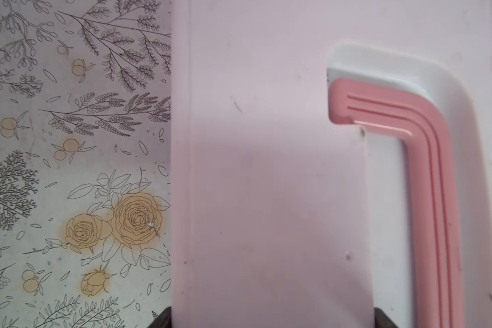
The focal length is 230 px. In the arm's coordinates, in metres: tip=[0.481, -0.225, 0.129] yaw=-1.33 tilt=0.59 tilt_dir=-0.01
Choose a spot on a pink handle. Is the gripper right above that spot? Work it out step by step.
Pink handle: pixel (396, 113)
Going straight down, the gripper lands at: (271, 321)
Error right in the image ≈ 0.049 m
Error up in the image ≈ 0.079 m
Image right, in the arm's axes = (cos(yaw), sin(yaw)) = (cos(-1.33), sin(-1.33)) = (0.238, -0.971)
Image up, in the arm's axes = (-sin(yaw), cos(yaw)) = (0.971, 0.238)
Move = error right × image right + error up × image up = 0.049 × (0.238, -0.971) + 0.079 × (0.971, 0.238) = (0.088, -0.029) m
New position = tip + move = (0.481, -0.225) + (0.088, -0.029) = (0.569, -0.254) m
Distance to move = √(0.088² + (-0.029)²) = 0.093 m
Lined up (within 0.02 m)? 0.093 ≥ 0.02, so no
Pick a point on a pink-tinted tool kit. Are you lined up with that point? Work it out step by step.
Pink-tinted tool kit: pixel (338, 184)
Going straight down, the gripper lands at: (271, 321)
Error right in the image ≈ 0.023 m
Error up in the image ≈ 0.050 m
Image right, in the arm's axes = (cos(yaw), sin(yaw)) = (cos(-1.33), sin(-1.33)) = (0.238, -0.971)
Image up, in the arm's axes = (-sin(yaw), cos(yaw)) = (0.971, 0.238)
Move = error right × image right + error up × image up = 0.023 × (0.238, -0.971) + 0.050 × (0.971, 0.238) = (0.054, -0.010) m
New position = tip + move = (0.481, -0.225) + (0.054, -0.010) = (0.535, -0.235) m
Distance to move = √(0.054² + (-0.010)²) = 0.055 m
Lined up (within 0.02 m)? 0.055 ≥ 0.02, so no
